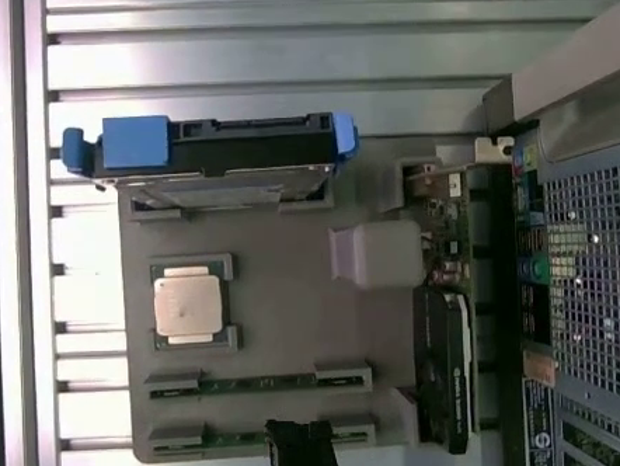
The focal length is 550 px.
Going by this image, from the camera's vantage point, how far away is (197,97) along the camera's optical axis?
0.38 meters

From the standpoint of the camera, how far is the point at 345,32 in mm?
391

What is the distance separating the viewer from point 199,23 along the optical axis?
15.05 inches

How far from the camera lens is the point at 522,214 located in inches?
14.36

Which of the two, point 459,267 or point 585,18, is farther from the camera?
point 585,18

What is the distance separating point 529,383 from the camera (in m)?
0.37

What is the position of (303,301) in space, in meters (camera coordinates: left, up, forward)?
(0.005, -0.046, 0.371)

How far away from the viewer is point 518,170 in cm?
36.8

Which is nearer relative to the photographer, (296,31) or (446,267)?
(446,267)

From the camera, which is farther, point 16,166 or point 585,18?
point 585,18

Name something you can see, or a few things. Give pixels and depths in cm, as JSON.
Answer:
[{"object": "slatted metal bench", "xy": [247, 21], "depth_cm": 38.5}, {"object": "grey tray", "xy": [289, 315], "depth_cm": 37.0}, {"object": "hard drive", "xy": [226, 167], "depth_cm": 22.4}]

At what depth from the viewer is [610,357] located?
0.28 meters

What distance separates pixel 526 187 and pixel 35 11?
351 mm

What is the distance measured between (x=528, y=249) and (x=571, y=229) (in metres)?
0.05

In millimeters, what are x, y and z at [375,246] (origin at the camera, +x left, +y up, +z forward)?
(-28, -6, 239)

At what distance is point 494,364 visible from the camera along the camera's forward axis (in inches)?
15.23

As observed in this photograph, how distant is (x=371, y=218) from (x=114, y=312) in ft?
0.61

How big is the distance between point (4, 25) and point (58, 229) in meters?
0.15
